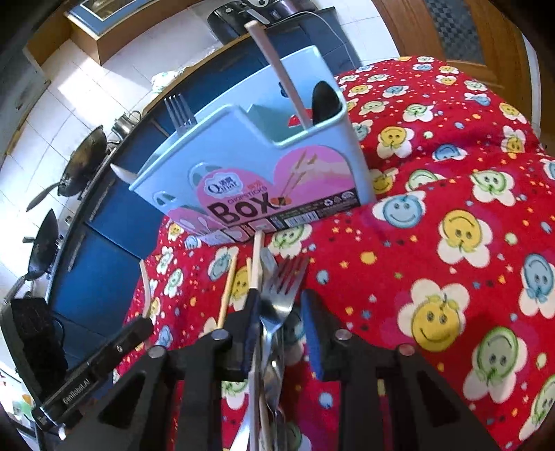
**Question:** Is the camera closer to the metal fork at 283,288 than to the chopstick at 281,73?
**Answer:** no

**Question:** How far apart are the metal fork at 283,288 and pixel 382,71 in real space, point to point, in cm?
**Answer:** 36.4 cm

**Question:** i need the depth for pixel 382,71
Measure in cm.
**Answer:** 23.4 cm

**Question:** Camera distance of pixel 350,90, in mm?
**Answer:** 243 mm

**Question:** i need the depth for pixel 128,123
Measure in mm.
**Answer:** 700 mm

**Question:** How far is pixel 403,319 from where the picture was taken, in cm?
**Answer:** 8.8 cm

